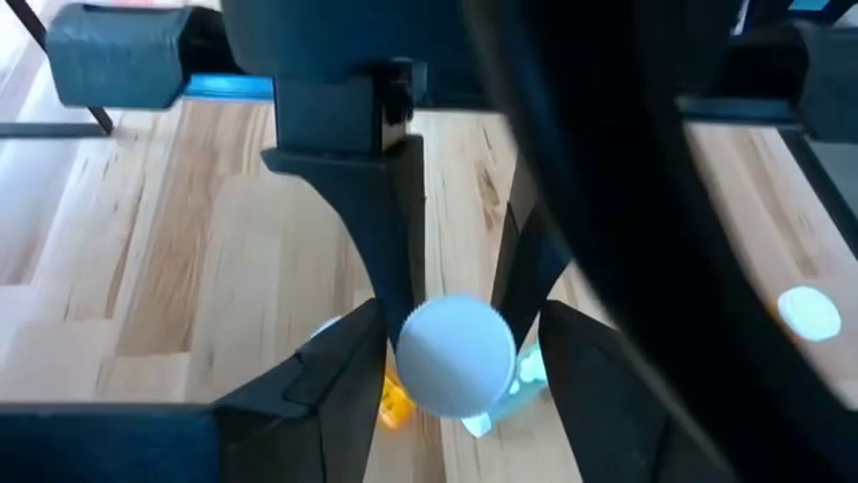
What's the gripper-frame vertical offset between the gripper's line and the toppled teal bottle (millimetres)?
down by 98
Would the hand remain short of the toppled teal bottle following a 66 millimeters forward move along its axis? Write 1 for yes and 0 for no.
1
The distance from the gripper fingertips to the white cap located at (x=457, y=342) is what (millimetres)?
19
